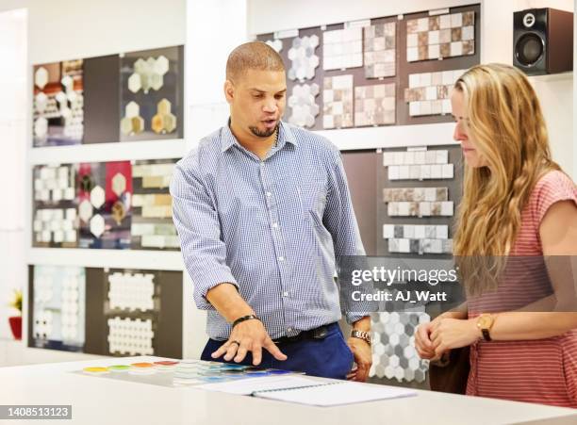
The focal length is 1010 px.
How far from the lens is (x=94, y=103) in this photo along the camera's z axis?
7.31 meters

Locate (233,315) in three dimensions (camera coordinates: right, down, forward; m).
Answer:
(-0.16, 0.30, 2.93)

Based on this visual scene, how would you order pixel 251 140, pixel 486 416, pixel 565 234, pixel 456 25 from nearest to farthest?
pixel 486 416, pixel 565 234, pixel 251 140, pixel 456 25

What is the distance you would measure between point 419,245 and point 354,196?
1.72 ft

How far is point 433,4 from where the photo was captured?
5473 mm

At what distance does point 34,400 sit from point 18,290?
6407 mm

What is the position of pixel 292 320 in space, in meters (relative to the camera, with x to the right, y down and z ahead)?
(0.01, 0.35, 3.23)

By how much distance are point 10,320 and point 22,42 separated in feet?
7.57

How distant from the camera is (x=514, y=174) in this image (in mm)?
2521

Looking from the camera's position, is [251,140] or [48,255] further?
[48,255]

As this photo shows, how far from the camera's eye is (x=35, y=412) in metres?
2.12

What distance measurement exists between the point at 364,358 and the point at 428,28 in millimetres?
2716

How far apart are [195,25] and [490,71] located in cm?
415

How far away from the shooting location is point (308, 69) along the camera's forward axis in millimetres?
6000

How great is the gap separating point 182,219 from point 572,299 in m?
1.32

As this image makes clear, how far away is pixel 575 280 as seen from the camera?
2.45 metres

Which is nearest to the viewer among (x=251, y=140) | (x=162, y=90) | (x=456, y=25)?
(x=251, y=140)

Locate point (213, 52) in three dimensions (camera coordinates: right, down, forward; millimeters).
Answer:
(-481, -1029, 6477)

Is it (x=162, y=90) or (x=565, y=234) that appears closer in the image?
(x=565, y=234)

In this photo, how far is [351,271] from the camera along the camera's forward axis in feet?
11.5

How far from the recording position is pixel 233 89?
133 inches

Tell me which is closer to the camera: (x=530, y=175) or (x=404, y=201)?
(x=530, y=175)

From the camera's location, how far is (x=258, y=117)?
3299mm
